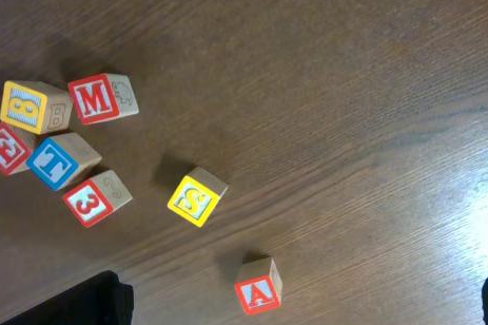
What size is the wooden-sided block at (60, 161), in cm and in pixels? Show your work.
Actual size ≈ 4.1 cm
Opposite edges: (43, 179), (83, 139)
Size in the image = sqrt((83 - 43)^2 + (179 - 139)^2) = 57 px
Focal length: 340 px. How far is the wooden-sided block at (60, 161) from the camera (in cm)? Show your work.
Depth = focal length * actual size / size in the image = 340 * 4.1 / 57 = 24.5 cm
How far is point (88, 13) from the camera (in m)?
0.257
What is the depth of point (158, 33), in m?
0.259
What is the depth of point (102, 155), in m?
0.282
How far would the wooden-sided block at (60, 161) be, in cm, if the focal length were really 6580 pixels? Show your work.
Depth = focal length * actual size / size in the image = 6580 * 4.1 / 57 = 473.3 cm
